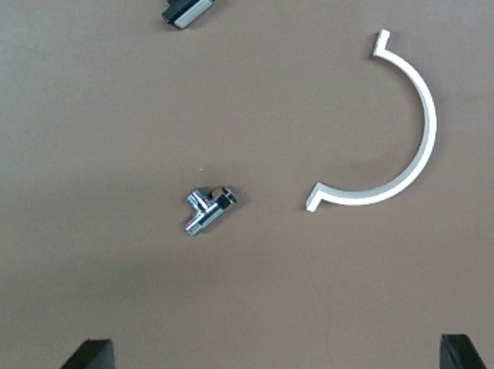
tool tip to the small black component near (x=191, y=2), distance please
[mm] 431 mm away.
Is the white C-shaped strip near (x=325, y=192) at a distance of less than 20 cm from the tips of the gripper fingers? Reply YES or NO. NO
